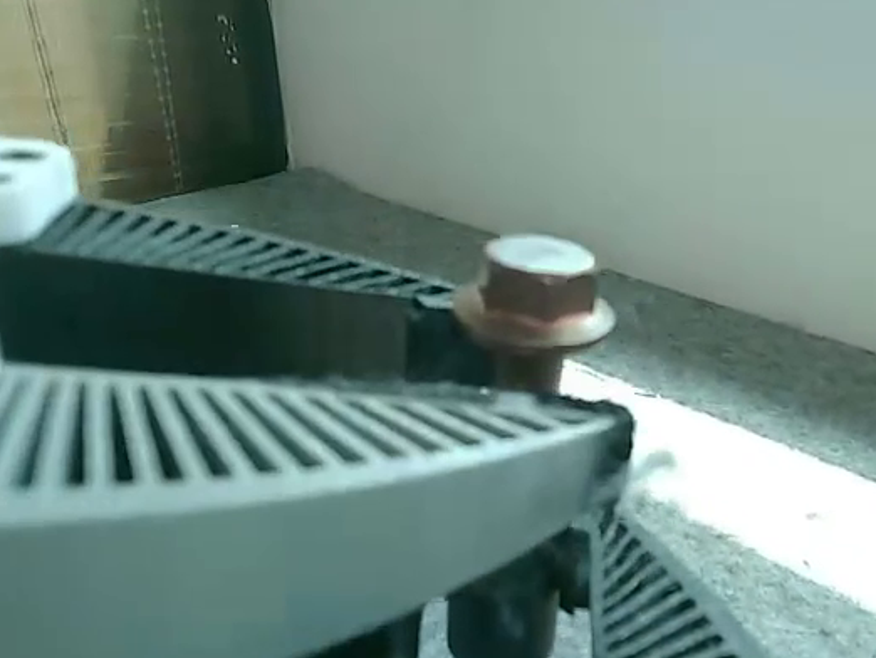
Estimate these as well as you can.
1. need width of the copper bolt
0.7 inches.
2. Please tell me the depth of the copper bolt as seen from the camera.
A) 13.0 inches
B) 3.8 inches
C) 7.0 inches
B) 3.8 inches
